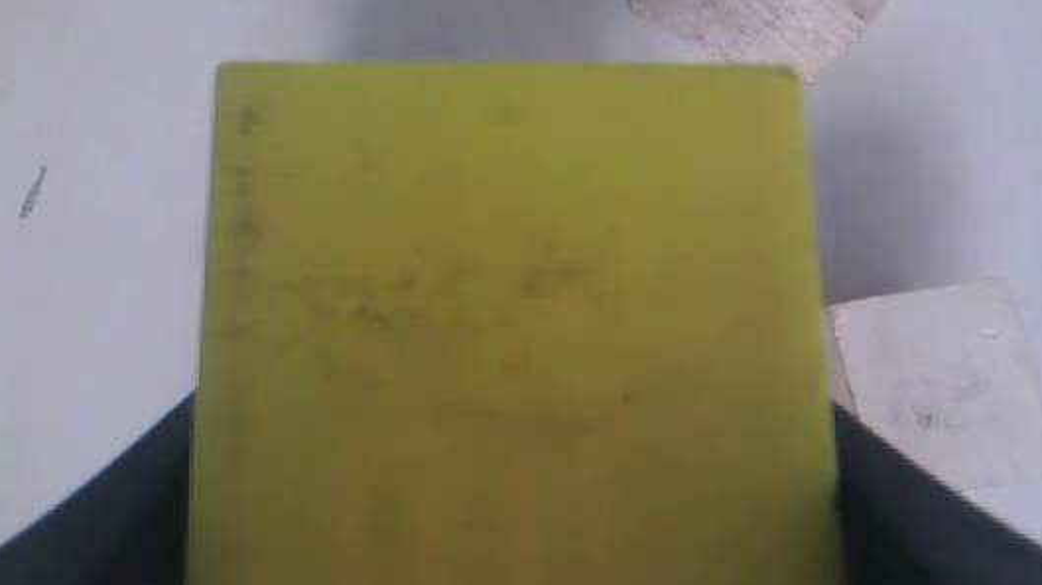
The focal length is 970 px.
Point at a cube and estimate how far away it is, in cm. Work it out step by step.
Location: (509, 357)
Edges: (201, 376), (826, 376)
Size in the image = 826 - 201 = 625 px
Physical size ≈ 5.8 cm
Depth = focal length * physical size / size in the image = 970 * 5.8 / 625 = 9.0 cm
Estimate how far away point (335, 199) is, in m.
0.093
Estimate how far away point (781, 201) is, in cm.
9.5
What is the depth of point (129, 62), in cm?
25.1
